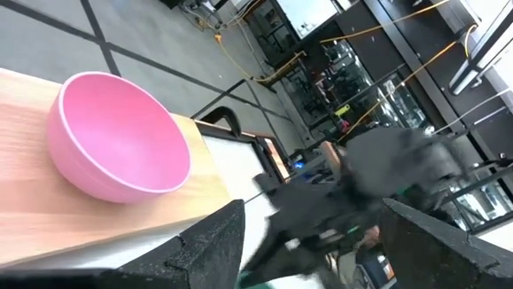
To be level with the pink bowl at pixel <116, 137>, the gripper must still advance 23.0 cm.
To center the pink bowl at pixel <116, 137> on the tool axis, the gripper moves 21.3 cm left and 3.3 cm down.
